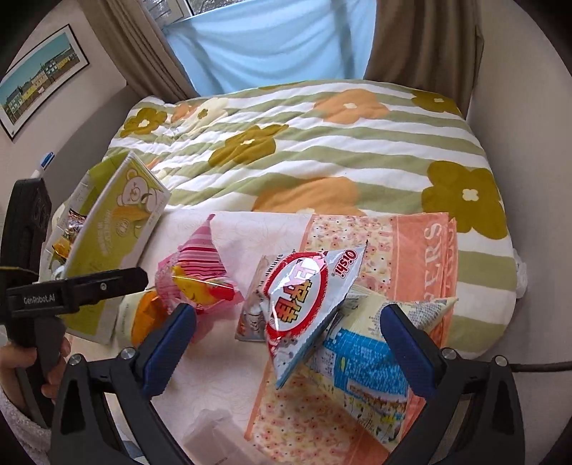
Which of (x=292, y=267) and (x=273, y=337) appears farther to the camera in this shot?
(x=292, y=267)

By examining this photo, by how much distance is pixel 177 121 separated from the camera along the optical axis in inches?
38.41

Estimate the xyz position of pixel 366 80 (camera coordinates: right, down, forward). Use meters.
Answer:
(0.372, -0.759, 0.755)

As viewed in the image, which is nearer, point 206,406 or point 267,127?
point 206,406

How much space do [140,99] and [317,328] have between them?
6.038 ft

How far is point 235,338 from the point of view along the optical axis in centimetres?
21.6

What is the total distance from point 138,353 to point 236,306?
0.582 ft

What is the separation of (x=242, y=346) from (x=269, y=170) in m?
0.487

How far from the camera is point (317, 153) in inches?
23.04

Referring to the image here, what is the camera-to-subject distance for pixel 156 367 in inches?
2.57

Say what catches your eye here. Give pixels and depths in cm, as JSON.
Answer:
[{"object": "white-and-red bag", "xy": [304, 290], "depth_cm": 14.5}]

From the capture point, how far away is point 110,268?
0.253m

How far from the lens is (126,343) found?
19.3cm

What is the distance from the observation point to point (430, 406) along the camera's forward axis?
43 millimetres

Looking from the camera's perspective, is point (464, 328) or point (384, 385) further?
point (464, 328)

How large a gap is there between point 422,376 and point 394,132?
713 mm

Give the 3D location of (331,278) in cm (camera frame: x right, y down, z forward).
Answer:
(3.1, 2.3, 14.6)

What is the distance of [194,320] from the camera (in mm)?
105
